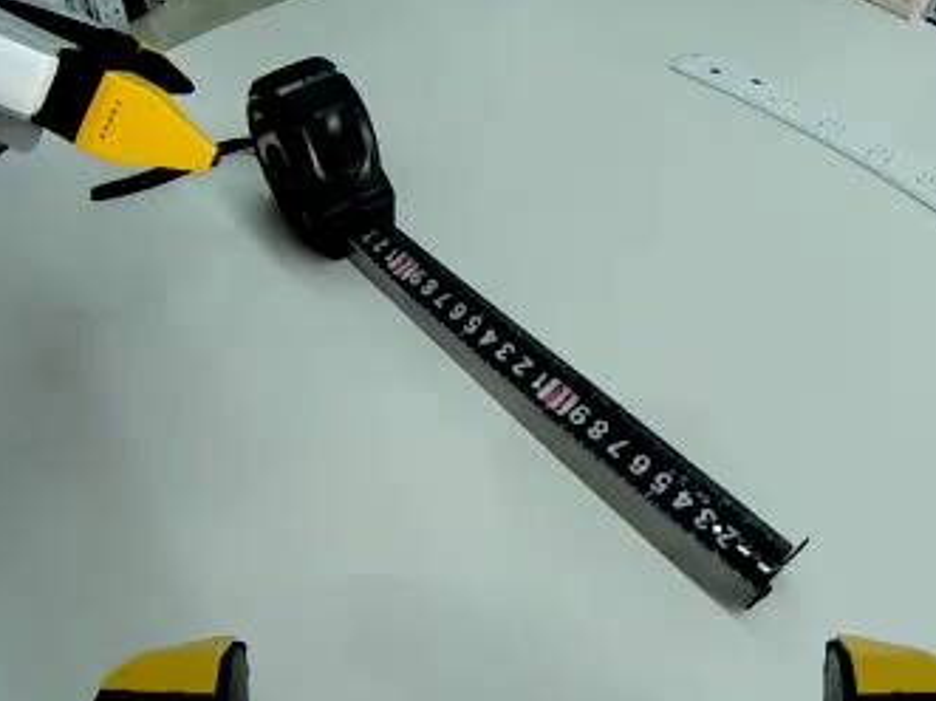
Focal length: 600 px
### If every pixel's y is replaced by the image height minus y, which side of the tape measure does the black numbered blade land on, left or right?
right

### If the picture were mirrored vertically, on which side of the tape measure would the black numbered blade show up, right or left?
right

### If y counts upward from the bottom of the image, does min(y of the black numbered blade, y of the tape measure) equal the y of the black numbered blade?
yes

### Once the picture is rotated 180 degrees, which would have the smaller top-origin y pixel value, the black numbered blade or the tape measure?
the black numbered blade

